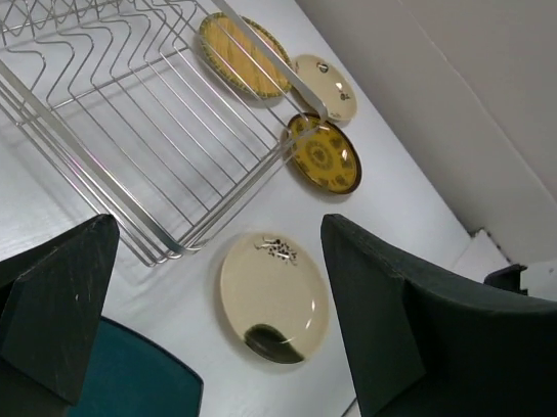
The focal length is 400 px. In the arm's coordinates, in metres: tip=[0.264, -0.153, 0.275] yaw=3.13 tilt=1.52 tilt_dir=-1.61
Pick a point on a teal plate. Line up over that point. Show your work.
Teal plate: pixel (133, 378)
Spot straight below the gripper: (82, 355)
Offset right in the image ≈ 0.045 m
Offset up in the image ≈ -0.016 m
Image right, in the arm's axes = (cos(yaw), sin(yaw)) = (cos(3.13), sin(3.13)) = (-1.000, 0.012)
Image up, in the arm's axes = (-sin(yaw), cos(yaw)) = (-0.012, -1.000)
Move = offset right · image right + offset up · image up = 0.045 · (-1.000, 0.012) + (-0.016) · (-0.012, -1.000) = (-0.045, 0.017) m
Target = tip + move = (0.264, -0.153) + (-0.045, 0.017) = (0.219, -0.136) m
Distance to move = √((-0.045)² + 0.017²) = 0.048 m
Lined up before moving (within 0.02 m)? 0.048 ≥ 0.02, so no
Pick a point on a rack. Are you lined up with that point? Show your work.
Rack: pixel (81, 48)
Spot straight below the gripper: (82, 355)
Offset right in the image ≈ -0.077 m
Offset up in the image ≈ 0.358 m
Image right, in the arm's axes = (cos(yaw), sin(yaw)) = (cos(3.13), sin(3.13)) = (-1.000, 0.012)
Image up, in the arm's axes = (-sin(yaw), cos(yaw)) = (-0.012, -1.000)
Move = offset right · image right + offset up · image up = -0.077 · (-1.000, 0.012) + 0.358 · (-0.012, -1.000) = (0.073, -0.359) m
Target = tip + move = (0.264, -0.153) + (0.073, -0.359) = (0.337, -0.512) m
Distance to move = √(0.073² + (-0.359)²) = 0.366 m
Lined up (within 0.02 m)? 0.366 ≥ 0.02, so no
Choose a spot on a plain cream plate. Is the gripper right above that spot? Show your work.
Plain cream plate: pixel (274, 293)
Spot straight below the gripper: (82, 355)
Offset right in the image ≈ 0.202 m
Offset up in the image ≈ 0.086 m
Image right, in the arm's axes = (cos(yaw), sin(yaw)) = (cos(3.13), sin(3.13)) = (-1.000, 0.012)
Image up, in the arm's axes = (-sin(yaw), cos(yaw)) = (-0.012, -1.000)
Move = offset right · image right + offset up · image up = 0.202 · (-1.000, 0.012) + 0.086 · (-0.012, -1.000) = (-0.203, -0.084) m
Target = tip + move = (0.264, -0.153) + (-0.203, -0.084) = (0.061, -0.237) m
Distance to move = √((-0.203)² + (-0.084)²) = 0.220 m
Lined up (within 0.02 m)? 0.220 ≥ 0.02, so no
